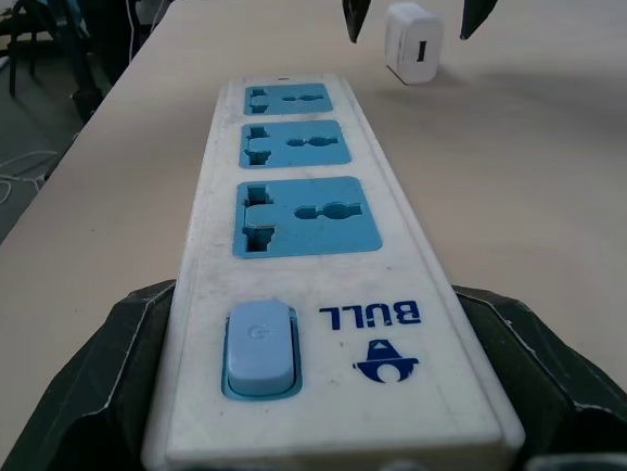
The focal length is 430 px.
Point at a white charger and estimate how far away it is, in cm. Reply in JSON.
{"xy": [413, 27], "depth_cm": 26.4}
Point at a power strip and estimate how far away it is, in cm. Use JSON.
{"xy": [324, 357], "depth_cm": 6.9}
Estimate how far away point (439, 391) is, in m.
0.06
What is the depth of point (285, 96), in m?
0.17
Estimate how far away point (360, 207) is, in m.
0.11
